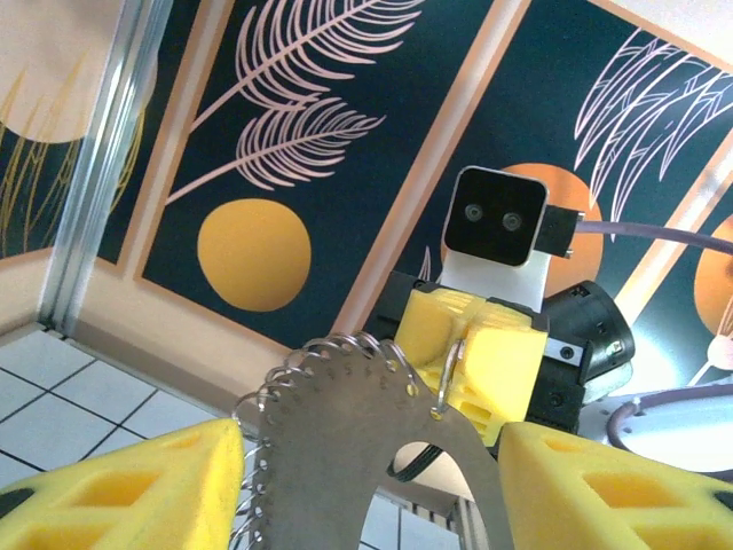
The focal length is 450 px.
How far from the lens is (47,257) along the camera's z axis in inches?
26.37

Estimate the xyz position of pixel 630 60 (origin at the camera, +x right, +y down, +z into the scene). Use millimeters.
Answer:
(338, -276, 569)

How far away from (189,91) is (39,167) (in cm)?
21.7

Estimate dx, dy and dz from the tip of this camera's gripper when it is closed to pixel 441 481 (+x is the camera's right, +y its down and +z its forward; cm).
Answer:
(12.8, 30.8, 66.2)

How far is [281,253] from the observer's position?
0.686 meters

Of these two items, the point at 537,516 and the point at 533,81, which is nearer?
the point at 537,516

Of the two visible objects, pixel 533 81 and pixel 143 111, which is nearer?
pixel 533 81

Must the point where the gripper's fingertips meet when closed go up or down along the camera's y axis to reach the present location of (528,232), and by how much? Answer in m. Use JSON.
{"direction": "up", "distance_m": 0.055}

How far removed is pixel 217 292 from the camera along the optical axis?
2.335 feet

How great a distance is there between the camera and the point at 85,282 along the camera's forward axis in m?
0.723

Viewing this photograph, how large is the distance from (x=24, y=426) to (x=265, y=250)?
1.192 feet

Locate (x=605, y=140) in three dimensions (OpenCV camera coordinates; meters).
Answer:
(0.320, -0.182, 0.597)

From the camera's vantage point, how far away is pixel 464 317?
0.470 feet

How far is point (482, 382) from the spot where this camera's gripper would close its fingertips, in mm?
54

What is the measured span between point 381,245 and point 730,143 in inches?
18.73

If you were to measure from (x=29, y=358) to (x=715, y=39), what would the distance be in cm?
97.5

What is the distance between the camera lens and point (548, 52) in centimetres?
57.6

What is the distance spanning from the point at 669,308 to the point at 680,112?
0.269 meters

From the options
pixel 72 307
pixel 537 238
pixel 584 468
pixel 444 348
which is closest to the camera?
pixel 584 468

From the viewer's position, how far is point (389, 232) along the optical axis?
661mm

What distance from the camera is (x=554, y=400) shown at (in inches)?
7.88

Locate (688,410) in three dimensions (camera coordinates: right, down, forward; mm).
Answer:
(229, 94, 316)

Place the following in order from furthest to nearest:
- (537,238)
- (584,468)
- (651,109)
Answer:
1. (651,109)
2. (537,238)
3. (584,468)

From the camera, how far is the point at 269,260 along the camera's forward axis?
69.0 cm

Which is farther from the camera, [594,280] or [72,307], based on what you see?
[72,307]

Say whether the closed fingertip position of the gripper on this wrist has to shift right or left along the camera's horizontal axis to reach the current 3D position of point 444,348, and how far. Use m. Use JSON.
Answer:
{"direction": "right", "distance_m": 0.023}

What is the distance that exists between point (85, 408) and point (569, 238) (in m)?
0.610
